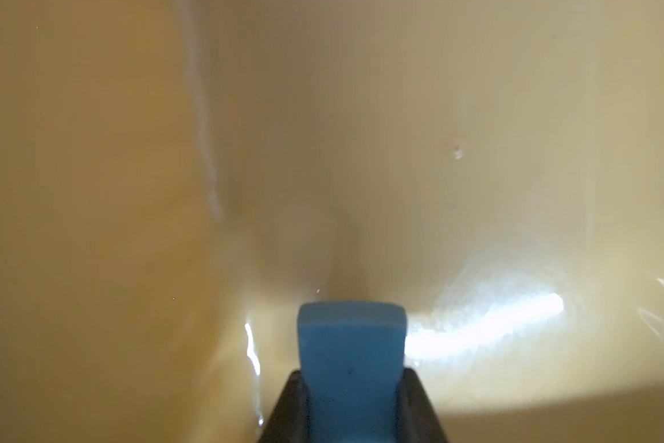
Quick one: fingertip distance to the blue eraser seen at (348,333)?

~2.2 centimetres

